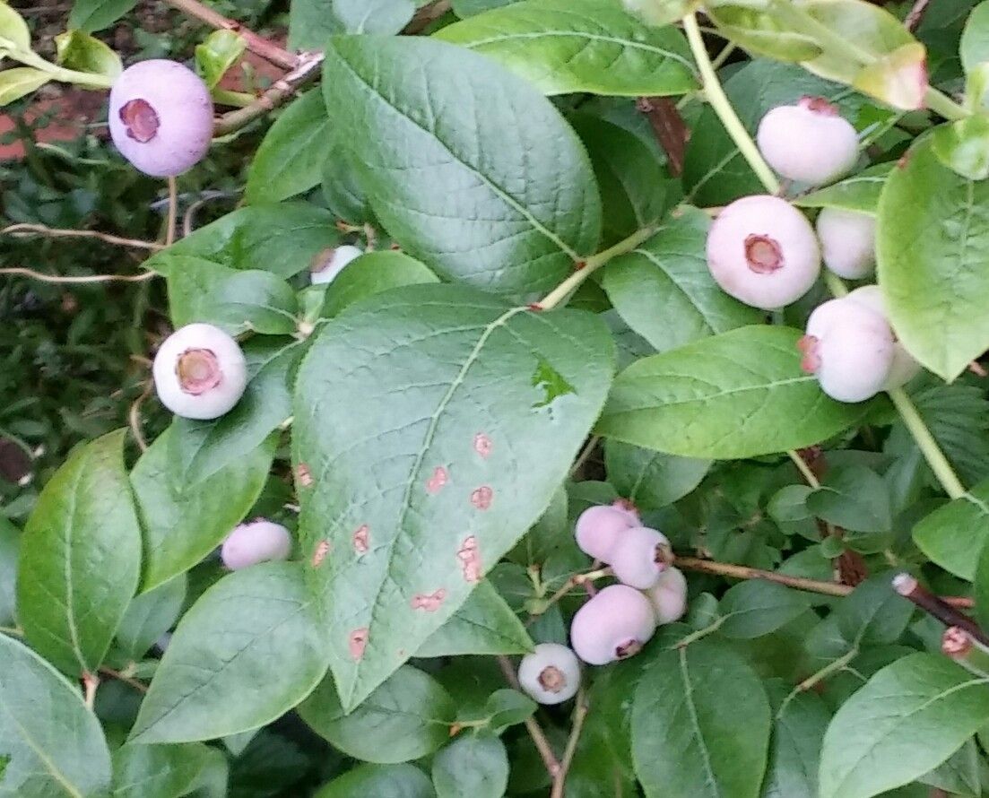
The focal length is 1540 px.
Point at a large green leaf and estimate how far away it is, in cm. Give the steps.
Position in the image: (429, 457)
Endpoints: (332, 667), (507, 306)
Apparent size = √((507 - 332)² + (667 - 306)²) = 401 px
True size ≈ 4.8 cm
Depth = focal length · true size / apparent size = 1540 · 4.8 / 401 = 18.4 cm
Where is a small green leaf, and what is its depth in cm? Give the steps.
Position in the image: (725, 397)
Endpoints: (606, 405), (867, 405)
Apparent size = 867 - 606 = 261 px
True size ≈ 3.3 cm
Depth = focal length · true size / apparent size = 1540 · 3.3 / 261 = 19.5 cm
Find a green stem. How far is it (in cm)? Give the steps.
Position in the image: (726, 107)
Endpoints: (684, 18), (771, 192)
Apparent size = √((771 - 684)² + (192 - 18)²) = 195 px
True size ≈ 2.6 cm
Depth = focal length · true size / apparent size = 1540 · 2.6 / 195 = 20.5 cm
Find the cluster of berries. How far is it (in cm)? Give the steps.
Position in the image: (793, 254)
Endpoints: (769, 112), (858, 400)
Apparent size = √((858 - 769)² + (400 - 112)²) = 301 px
True size ≈ 3.8 cm
Depth = focal length · true size / apparent size = 1540 · 3.8 / 301 = 19.4 cm
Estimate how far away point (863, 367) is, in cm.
18.6
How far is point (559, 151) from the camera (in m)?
0.20
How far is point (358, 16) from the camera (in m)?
0.25
